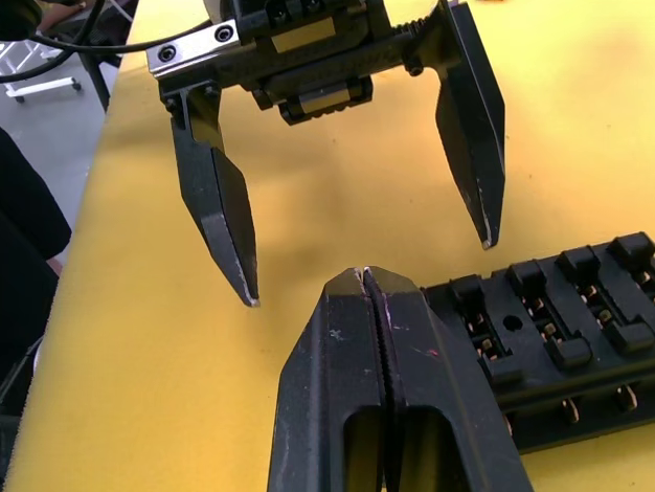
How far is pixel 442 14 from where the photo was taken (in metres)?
0.136

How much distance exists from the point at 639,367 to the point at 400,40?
126 millimetres

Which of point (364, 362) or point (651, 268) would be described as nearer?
point (364, 362)

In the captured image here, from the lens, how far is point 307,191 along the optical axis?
193mm

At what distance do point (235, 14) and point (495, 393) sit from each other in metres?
0.136

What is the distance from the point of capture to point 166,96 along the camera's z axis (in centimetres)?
13.9

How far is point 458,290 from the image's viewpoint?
4.79 inches

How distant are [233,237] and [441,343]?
0.082 m

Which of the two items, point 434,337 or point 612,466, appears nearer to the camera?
point 434,337

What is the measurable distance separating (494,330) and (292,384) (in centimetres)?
7.5

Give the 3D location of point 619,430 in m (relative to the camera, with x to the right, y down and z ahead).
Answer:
(0.081, 0.051, 0.112)

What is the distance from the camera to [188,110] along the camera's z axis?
0.138 metres

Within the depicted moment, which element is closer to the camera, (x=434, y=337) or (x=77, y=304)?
(x=434, y=337)

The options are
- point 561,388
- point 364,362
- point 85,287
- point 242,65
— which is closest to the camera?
point 364,362

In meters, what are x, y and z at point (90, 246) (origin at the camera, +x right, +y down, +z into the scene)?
(-0.119, 0.000, 0.204)

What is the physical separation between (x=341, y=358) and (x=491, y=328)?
6.9 cm

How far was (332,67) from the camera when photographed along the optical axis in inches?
5.89

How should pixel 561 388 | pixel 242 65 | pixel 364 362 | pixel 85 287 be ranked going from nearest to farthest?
1. pixel 364 362
2. pixel 561 388
3. pixel 242 65
4. pixel 85 287

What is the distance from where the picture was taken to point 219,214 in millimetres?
128

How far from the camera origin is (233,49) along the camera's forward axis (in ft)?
0.444

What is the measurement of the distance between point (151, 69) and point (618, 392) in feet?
0.565

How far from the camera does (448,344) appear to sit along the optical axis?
0.218 ft

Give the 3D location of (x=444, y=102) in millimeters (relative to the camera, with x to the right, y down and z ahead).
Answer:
(40, -50, 142)
